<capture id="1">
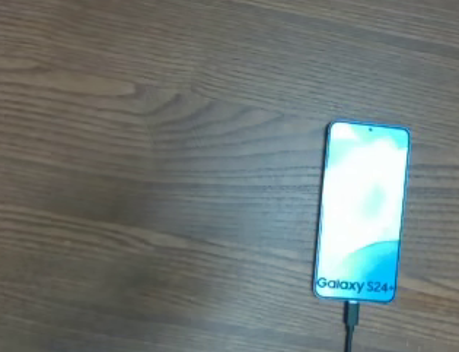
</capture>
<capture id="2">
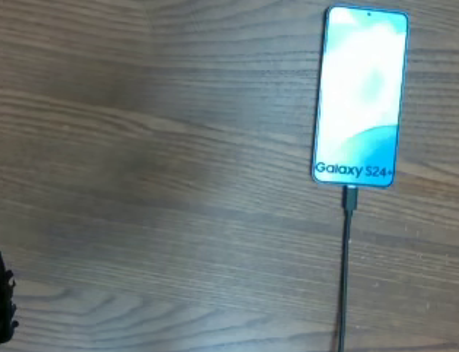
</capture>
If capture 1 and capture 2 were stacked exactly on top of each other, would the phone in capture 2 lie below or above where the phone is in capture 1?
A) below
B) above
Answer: B)
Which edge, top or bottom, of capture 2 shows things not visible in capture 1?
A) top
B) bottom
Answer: B)
